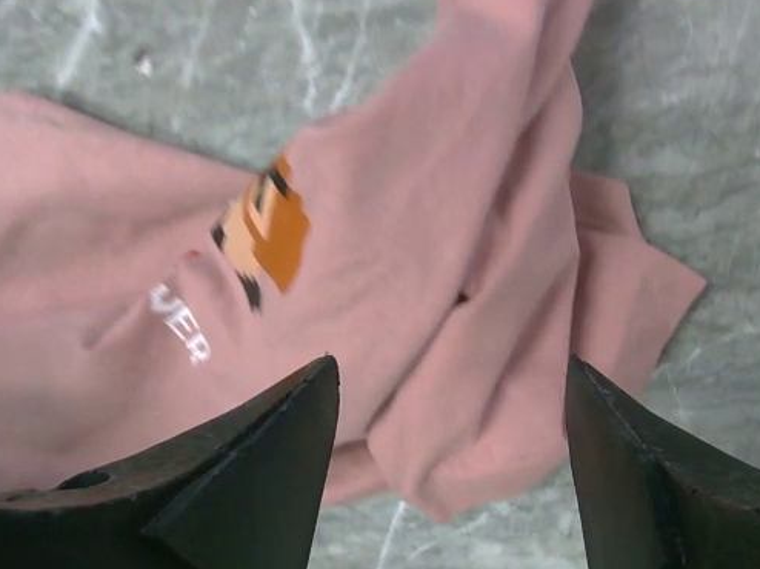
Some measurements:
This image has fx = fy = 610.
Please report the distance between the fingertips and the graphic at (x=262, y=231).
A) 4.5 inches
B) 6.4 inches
A) 4.5 inches
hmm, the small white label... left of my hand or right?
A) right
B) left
B) left
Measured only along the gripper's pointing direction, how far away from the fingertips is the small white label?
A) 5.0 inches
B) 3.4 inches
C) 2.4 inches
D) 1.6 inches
B) 3.4 inches
